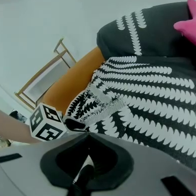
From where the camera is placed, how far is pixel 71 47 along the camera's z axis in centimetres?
84.0

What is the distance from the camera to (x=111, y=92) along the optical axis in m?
0.32

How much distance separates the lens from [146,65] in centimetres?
34.6

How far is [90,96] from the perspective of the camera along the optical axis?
0.38 metres

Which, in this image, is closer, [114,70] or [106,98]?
[106,98]

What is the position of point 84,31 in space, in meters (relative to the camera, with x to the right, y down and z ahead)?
(-0.116, -0.640, 0.578)

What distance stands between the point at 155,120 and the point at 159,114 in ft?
0.07

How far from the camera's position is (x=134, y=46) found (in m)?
0.41

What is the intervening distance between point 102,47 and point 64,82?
1.277 ft

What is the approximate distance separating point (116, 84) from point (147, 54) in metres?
0.29

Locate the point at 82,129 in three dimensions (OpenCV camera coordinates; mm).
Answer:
(-64, 131, 298)

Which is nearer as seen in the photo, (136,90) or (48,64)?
(136,90)

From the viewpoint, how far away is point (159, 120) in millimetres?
178

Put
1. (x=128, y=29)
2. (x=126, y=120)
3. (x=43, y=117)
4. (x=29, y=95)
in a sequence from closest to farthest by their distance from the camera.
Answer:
(x=43, y=117), (x=126, y=120), (x=128, y=29), (x=29, y=95)

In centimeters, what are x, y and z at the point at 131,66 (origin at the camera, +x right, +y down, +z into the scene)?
(20.2, -18.6, 42.0)

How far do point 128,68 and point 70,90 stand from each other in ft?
1.22

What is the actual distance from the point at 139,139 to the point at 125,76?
29.7 cm

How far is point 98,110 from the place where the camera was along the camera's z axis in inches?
12.15

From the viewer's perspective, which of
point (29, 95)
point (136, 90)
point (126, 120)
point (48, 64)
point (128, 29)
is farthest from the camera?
point (29, 95)

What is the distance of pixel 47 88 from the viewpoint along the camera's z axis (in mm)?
882

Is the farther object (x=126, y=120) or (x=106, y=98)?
(x=106, y=98)

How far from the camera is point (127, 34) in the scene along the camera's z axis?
383mm

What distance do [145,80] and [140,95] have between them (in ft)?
0.27
